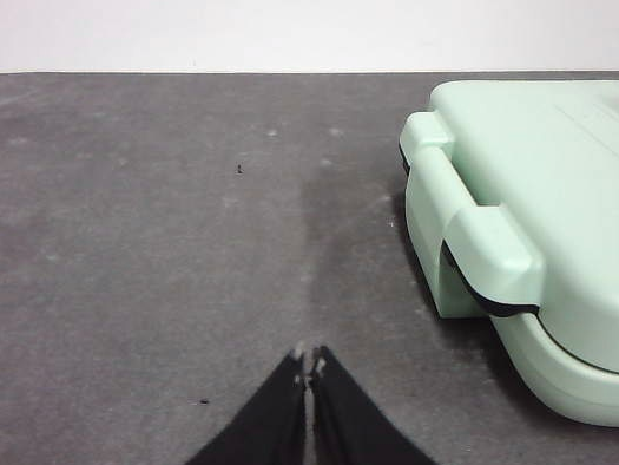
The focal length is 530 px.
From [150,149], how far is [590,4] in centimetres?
57.5

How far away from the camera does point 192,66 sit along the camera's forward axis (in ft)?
2.309

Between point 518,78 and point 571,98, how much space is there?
1.240 ft

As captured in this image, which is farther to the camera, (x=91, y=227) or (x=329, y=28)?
(x=329, y=28)

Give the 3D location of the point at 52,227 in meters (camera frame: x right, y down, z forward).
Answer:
(-0.189, -0.004, 0.395)

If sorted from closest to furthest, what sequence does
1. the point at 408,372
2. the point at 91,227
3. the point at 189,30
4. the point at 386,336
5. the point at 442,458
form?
the point at 442,458 → the point at 408,372 → the point at 386,336 → the point at 91,227 → the point at 189,30

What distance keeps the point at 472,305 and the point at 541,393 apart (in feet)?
0.227

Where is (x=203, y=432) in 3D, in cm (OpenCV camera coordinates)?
(-5.0, 9.4, 25.1)

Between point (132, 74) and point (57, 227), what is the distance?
37.3 centimetres

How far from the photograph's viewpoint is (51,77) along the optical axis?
2.279ft

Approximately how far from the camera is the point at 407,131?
36.1 centimetres

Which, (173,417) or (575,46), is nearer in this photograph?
(173,417)

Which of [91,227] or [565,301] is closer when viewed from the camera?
[565,301]

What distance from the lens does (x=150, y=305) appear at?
325 millimetres

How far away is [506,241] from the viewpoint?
0.236m

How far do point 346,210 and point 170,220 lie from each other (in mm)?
134

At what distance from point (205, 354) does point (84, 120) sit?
378 mm

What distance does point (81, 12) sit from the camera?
26.01 inches

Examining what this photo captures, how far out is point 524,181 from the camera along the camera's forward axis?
26.4 cm

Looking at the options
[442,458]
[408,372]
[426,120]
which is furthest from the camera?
[426,120]

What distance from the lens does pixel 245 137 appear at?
537 mm

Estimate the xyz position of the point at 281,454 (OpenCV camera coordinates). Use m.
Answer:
(-0.004, 0.034, 0.082)

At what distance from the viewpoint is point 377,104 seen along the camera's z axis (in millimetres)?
617
